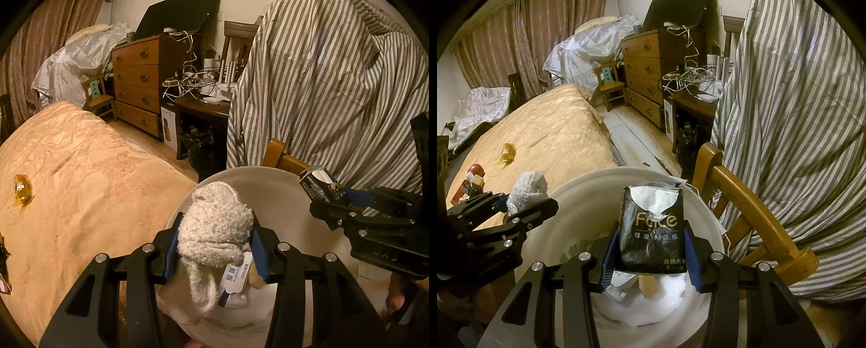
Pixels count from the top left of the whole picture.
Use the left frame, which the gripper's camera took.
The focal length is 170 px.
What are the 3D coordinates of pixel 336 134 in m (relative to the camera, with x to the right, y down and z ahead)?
(0.427, -0.149, 0.459)

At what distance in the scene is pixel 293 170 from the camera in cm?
30.7

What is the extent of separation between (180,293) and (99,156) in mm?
299

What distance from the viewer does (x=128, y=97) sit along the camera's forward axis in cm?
118.3

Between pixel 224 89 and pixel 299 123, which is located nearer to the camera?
pixel 299 123

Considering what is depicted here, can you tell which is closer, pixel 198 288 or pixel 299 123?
pixel 198 288

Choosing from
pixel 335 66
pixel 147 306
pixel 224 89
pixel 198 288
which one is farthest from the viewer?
pixel 224 89

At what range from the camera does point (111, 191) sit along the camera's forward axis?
8.19 inches

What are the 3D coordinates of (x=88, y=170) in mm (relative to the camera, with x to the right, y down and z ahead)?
(-235, -12, 234)

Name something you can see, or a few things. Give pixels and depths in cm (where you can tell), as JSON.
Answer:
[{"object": "pack", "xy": [319, 187], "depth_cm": 13.9}, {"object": "amber plastic wrapper", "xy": [23, 191]}, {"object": "wadded white fuzzy cloth", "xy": [215, 228], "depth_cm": 9.0}, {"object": "cable-strewn desk", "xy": [204, 104]}, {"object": "dresser", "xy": [137, 83], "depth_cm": 102.3}, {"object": "tan bedspread", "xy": [94, 187], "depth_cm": 20.8}]

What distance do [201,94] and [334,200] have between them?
2.858ft

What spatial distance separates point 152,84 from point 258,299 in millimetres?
1233

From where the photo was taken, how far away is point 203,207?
0.098 m

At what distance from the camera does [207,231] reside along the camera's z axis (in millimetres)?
88

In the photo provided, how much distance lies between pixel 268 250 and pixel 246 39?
111.4 cm

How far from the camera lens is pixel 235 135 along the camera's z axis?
67.3cm

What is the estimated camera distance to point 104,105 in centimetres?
132.5

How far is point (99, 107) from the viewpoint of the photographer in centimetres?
128.2
